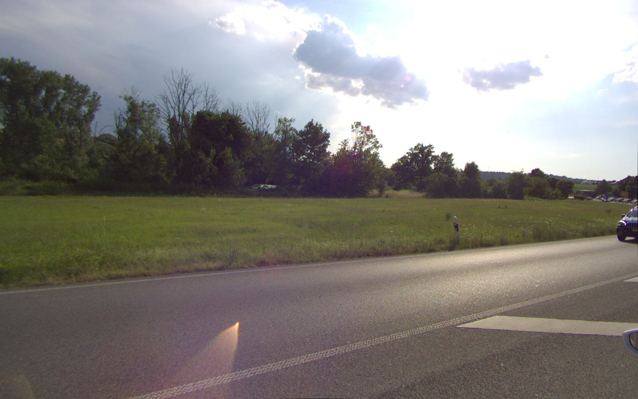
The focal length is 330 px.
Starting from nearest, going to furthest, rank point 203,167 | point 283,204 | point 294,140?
point 283,204
point 203,167
point 294,140

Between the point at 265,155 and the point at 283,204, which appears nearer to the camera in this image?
the point at 283,204

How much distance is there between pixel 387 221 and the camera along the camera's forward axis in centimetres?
1766

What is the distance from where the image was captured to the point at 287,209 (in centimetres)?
2468

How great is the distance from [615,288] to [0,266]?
10.6 m

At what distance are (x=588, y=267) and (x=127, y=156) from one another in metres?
45.1

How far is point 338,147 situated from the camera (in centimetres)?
6357

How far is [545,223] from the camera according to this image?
675 inches

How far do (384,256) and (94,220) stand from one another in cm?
1403

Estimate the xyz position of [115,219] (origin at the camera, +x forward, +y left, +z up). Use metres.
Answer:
(15.97, 10.06, -0.82)

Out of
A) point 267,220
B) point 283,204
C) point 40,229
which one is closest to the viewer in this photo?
point 40,229

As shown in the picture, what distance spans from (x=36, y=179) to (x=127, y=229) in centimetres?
3438

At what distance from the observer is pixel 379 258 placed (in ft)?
26.9

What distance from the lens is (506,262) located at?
7978mm

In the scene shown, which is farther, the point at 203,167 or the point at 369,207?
the point at 203,167

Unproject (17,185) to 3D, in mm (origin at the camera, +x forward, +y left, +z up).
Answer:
(31503, 29305, 1577)

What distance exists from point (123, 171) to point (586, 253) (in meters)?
43.2

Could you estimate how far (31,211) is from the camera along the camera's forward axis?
58.7 ft

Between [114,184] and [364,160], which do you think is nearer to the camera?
[114,184]

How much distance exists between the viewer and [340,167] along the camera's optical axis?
5586 centimetres

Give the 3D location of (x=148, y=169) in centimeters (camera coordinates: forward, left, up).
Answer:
(4739, 2507, 448)

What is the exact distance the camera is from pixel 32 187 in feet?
105

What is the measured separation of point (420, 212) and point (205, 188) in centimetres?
2878
